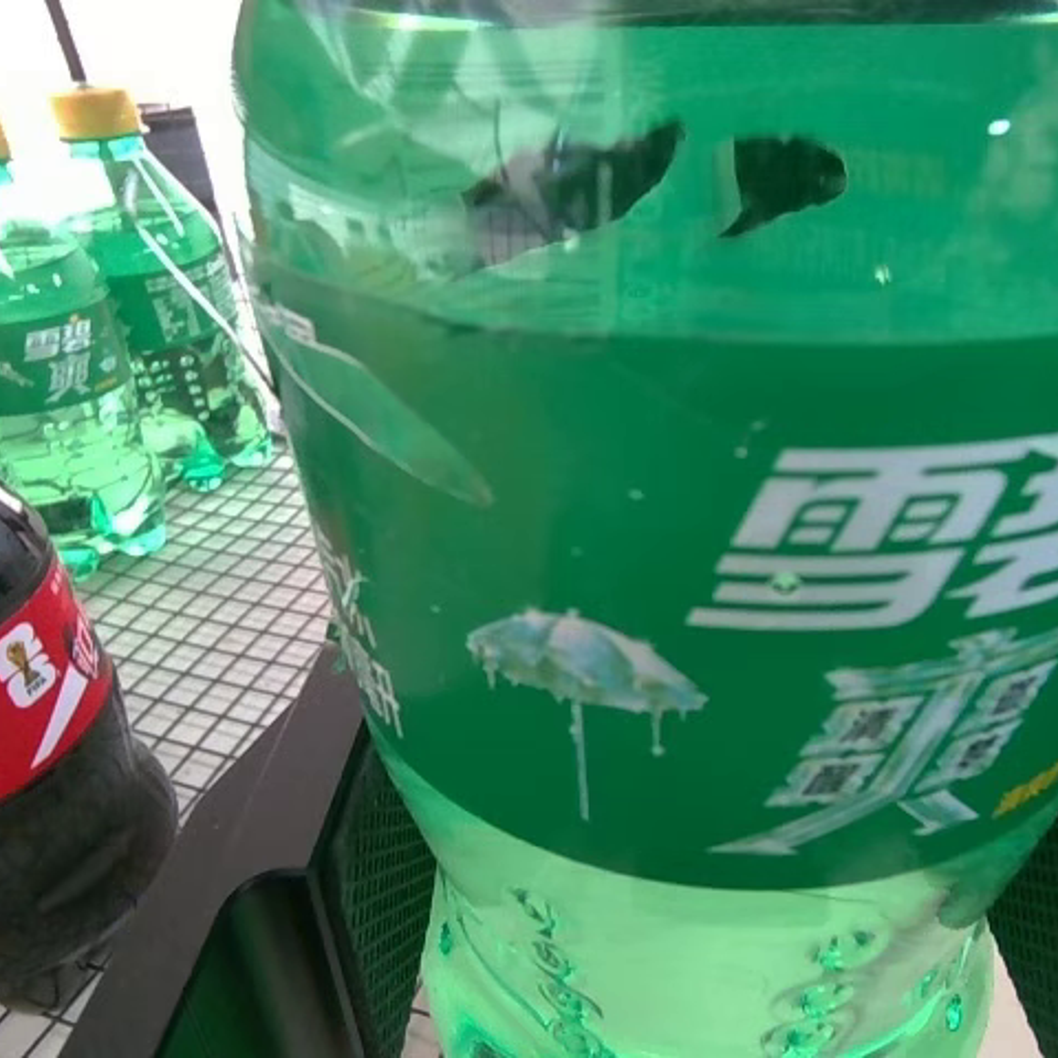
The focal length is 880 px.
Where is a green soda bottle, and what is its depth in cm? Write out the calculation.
Position in the image: (153, 241)
Opposite edges: (82, 87), (233, 463)
Size in pixels = √((233 − 82)² + (463 − 87)²) = 405 px
Real size ≈ 15.7 cm
Distance = focal length × real size / size in pixels = 880 × 15.7 / 405 = 34.1 cm
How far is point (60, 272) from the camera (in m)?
0.291
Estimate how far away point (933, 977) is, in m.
0.069
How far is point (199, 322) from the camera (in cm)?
35.9
